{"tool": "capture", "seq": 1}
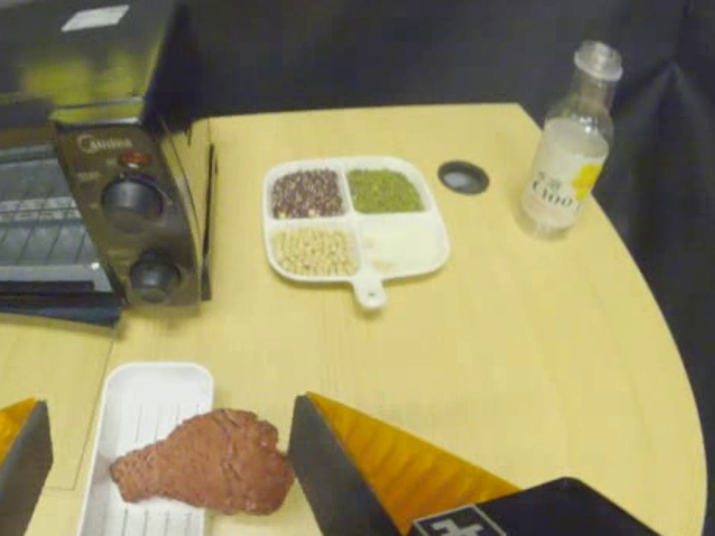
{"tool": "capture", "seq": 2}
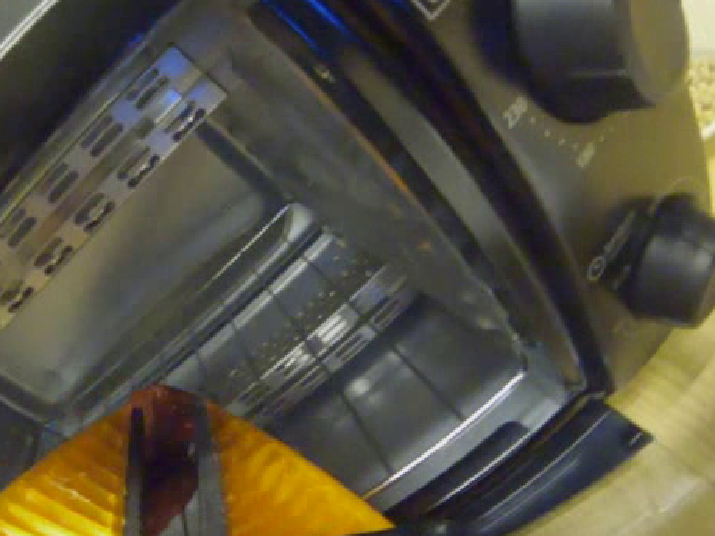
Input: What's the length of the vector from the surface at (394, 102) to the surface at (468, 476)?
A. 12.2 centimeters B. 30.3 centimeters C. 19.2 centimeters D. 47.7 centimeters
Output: A.
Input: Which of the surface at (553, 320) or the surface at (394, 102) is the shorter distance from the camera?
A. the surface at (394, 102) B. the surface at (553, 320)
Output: A.
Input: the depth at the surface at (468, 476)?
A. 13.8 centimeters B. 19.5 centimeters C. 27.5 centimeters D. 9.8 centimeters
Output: A.
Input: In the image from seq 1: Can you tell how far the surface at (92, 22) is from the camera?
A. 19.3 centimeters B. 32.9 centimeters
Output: B.
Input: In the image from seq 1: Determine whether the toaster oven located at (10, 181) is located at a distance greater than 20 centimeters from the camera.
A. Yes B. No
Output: A.
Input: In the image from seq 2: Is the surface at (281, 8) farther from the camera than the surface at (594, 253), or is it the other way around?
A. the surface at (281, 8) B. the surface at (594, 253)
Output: B.
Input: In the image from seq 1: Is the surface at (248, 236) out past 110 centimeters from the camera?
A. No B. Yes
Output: A.
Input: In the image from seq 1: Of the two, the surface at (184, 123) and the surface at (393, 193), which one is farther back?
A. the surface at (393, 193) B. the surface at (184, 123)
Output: A.
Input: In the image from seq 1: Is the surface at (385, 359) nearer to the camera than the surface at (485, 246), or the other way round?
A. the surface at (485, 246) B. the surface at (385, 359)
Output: B.
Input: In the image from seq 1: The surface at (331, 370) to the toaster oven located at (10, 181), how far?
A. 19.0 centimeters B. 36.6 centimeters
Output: B.
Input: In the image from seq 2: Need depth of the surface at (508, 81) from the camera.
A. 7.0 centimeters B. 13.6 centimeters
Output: A.
